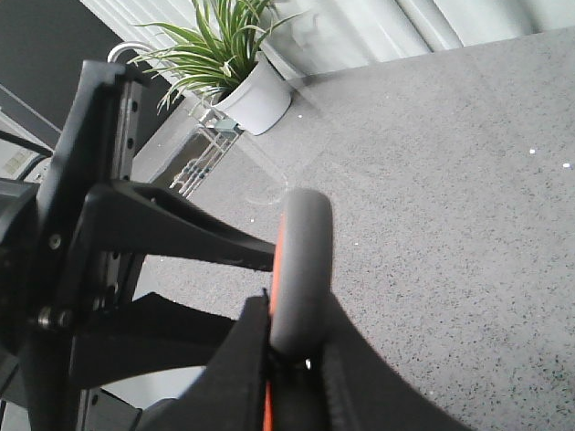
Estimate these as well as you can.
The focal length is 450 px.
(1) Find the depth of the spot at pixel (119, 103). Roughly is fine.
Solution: 17 cm
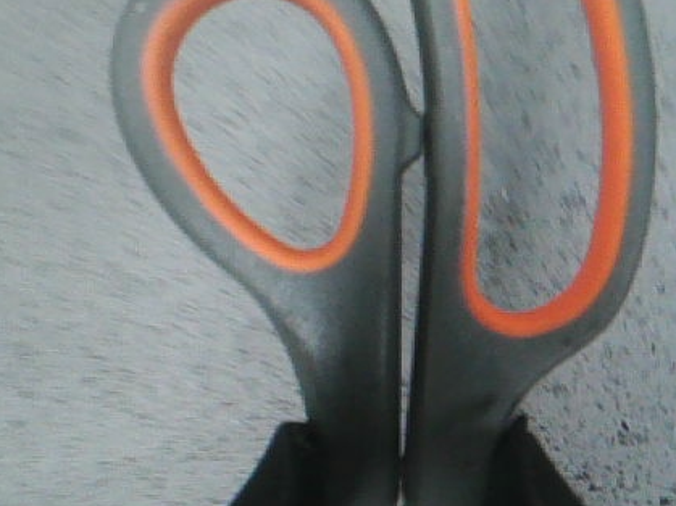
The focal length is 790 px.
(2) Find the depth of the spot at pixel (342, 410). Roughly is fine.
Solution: 11 cm
